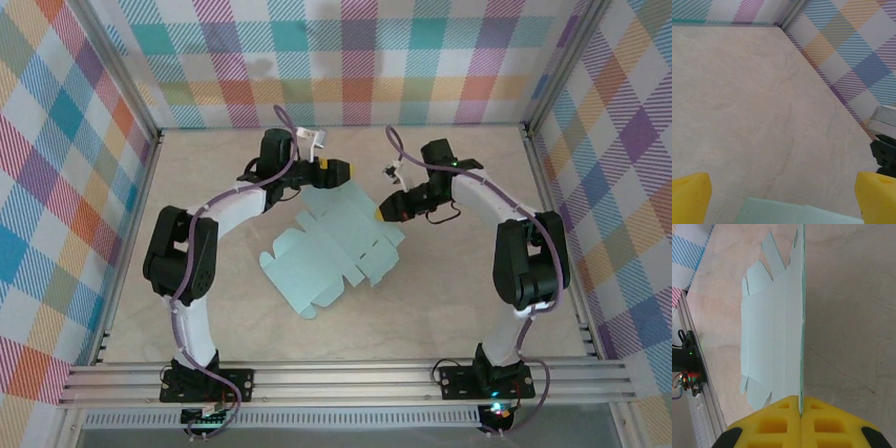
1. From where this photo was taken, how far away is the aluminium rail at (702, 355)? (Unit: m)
0.517 m
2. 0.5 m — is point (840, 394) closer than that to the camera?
yes
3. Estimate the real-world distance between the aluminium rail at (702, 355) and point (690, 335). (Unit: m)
0.096 m
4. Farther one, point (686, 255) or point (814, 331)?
point (686, 255)
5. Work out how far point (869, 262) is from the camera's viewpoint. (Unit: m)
0.211 m
